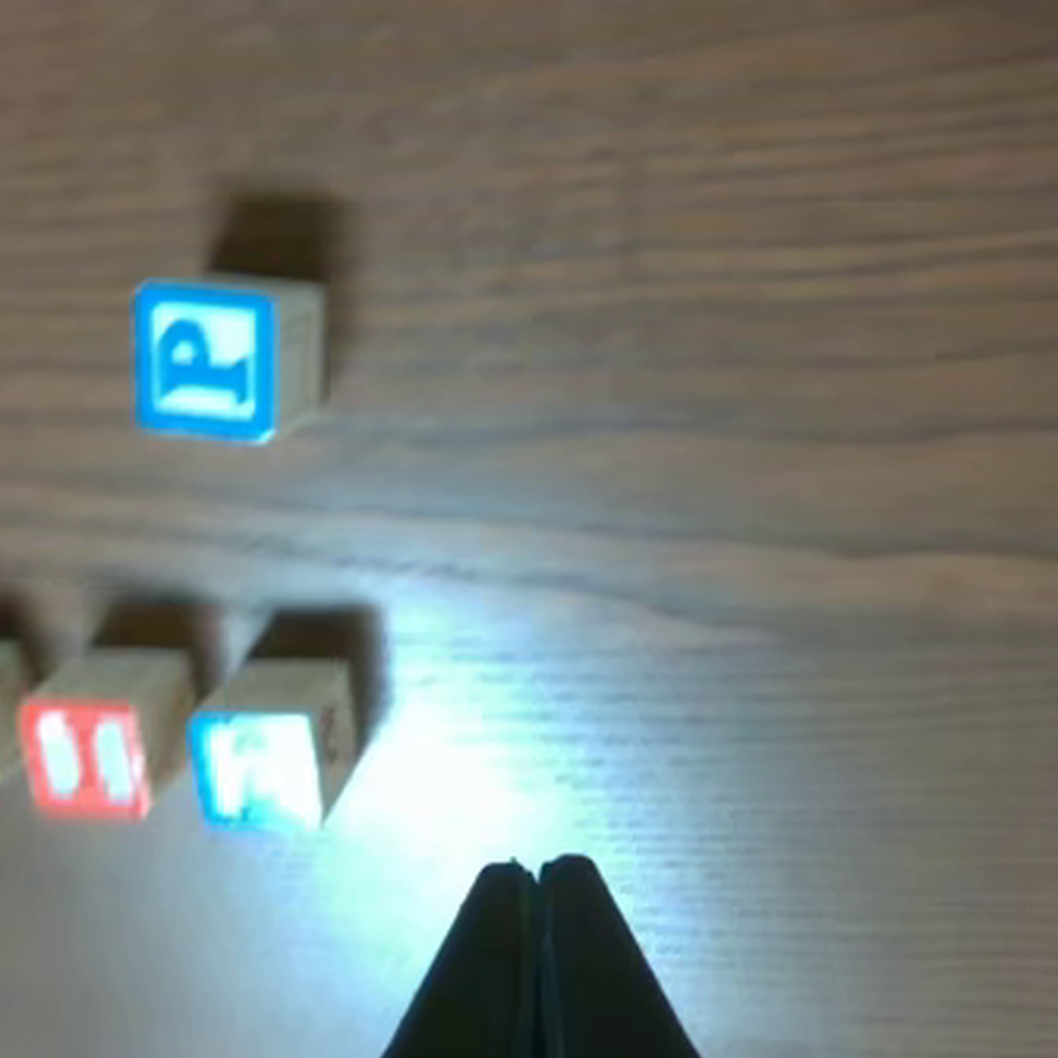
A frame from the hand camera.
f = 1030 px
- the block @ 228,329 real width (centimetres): 3.9
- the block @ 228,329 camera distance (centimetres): 20.1
